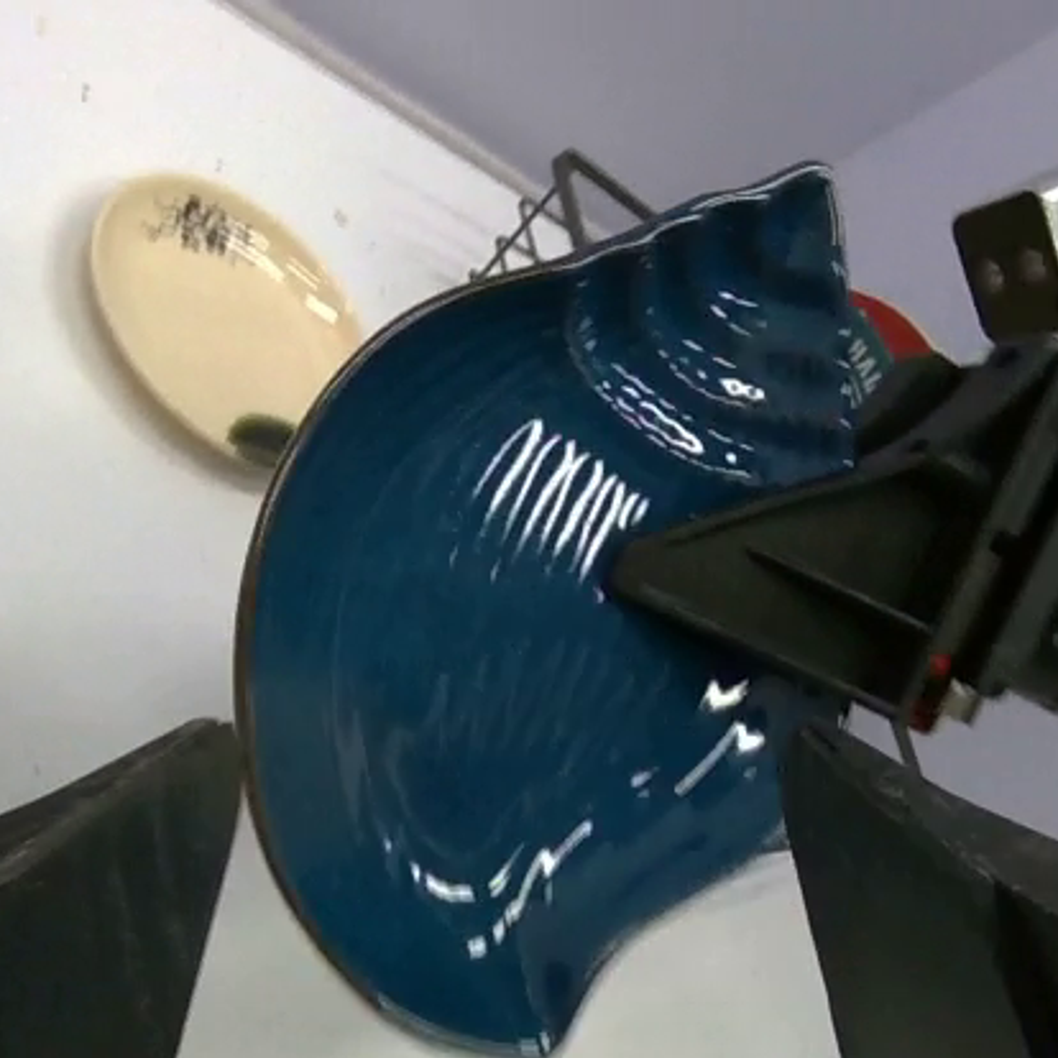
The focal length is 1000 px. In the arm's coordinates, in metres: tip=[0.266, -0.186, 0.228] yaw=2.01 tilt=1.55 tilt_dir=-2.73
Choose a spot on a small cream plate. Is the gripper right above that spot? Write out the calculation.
Small cream plate: pixel (221, 307)
Going straight down, the gripper lands at: (267, 850)
Offset right in the picture ≈ 0.016 m (as if seen from straight overhead; perspective puts the point's pixel left of the landing spot)
Offset up in the picture ≈ 0.315 m
Picture right, in the arm's axes = (cos(yaw), sin(yaw)) = (cos(2.01), sin(2.01)) = (-0.425, 0.905)
Picture up, in the arm's axes = (-sin(yaw), cos(yaw)) = (-0.905, -0.425)
Move = offset right * picture right + offset up * picture up = 0.016 * (-0.425, 0.905) + 0.315 * (-0.905, -0.425) = (-0.292, -0.119) m
Target = tip + move = (0.266, -0.186) + (-0.292, -0.119) = (-0.026, -0.305) m
Distance to move = sqrt((-0.292)^2 + (-0.119)^2) = 0.315 m
Lined up (within 0.02 m)? 0.315 >= 0.02, so no
